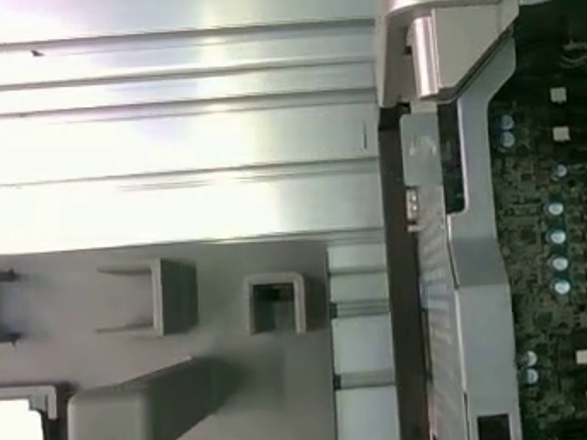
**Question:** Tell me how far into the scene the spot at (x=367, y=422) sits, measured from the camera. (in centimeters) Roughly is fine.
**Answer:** 36 centimeters

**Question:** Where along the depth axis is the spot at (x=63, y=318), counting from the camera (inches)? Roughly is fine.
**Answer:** 15 inches

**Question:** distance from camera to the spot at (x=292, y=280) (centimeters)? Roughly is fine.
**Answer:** 33 centimeters

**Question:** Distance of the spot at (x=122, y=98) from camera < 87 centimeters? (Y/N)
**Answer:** Y

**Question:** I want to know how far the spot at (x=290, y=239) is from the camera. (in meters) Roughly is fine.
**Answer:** 0.38 meters

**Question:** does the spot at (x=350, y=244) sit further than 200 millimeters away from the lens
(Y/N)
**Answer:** Y

